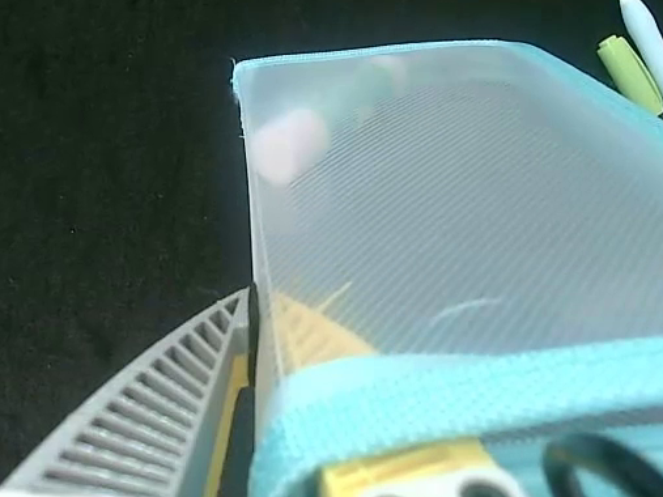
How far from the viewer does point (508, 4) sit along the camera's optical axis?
0.868 ft

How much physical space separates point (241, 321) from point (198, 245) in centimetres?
15.0

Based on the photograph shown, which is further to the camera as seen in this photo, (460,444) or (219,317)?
(219,317)

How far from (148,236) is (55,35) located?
0.10 metres

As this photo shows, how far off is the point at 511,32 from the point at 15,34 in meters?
0.22

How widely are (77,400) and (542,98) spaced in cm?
24.2

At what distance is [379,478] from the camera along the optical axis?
8.0cm

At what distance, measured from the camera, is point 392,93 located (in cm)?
25.1

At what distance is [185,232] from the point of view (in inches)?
10.57

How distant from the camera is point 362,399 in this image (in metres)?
0.09

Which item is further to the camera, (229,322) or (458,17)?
(458,17)

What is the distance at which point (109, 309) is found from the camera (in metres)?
0.27

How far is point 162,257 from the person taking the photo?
26.9cm

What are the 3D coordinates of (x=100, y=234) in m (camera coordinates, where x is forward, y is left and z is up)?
(0.268, 0.105, 0.006)

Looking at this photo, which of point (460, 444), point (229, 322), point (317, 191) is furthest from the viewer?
point (317, 191)

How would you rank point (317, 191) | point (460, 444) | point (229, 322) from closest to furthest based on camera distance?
point (460, 444) < point (229, 322) < point (317, 191)

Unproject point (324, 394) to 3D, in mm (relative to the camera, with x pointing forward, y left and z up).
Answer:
(95, 1, -23)

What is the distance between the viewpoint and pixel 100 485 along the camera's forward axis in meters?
0.08

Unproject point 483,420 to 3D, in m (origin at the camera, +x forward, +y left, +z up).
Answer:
(0.089, -0.022, -0.025)

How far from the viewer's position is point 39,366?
0.889ft

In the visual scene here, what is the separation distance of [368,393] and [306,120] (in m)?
0.17

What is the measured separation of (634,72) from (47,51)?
0.27 metres

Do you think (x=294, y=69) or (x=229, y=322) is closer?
(x=229, y=322)
